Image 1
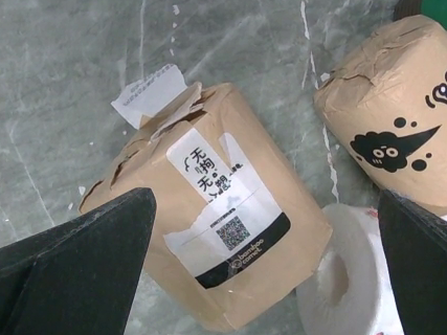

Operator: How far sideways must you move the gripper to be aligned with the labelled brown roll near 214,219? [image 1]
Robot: 3.7 cm left
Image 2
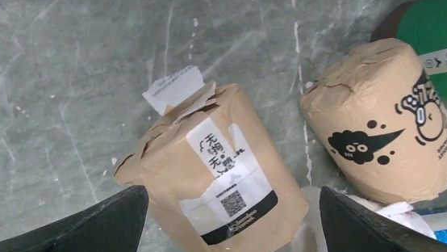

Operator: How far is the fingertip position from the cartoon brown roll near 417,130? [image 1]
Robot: roughly 15.0 cm
